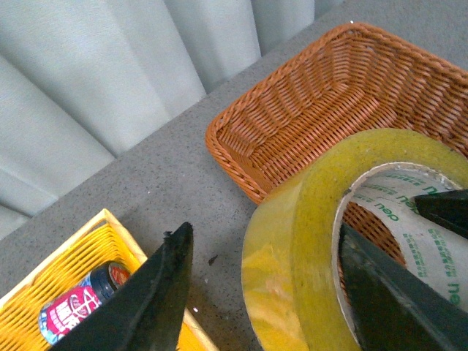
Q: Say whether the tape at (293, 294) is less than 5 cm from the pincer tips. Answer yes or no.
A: Yes
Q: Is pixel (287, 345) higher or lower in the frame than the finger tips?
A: Lower
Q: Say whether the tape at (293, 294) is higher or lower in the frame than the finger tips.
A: Lower
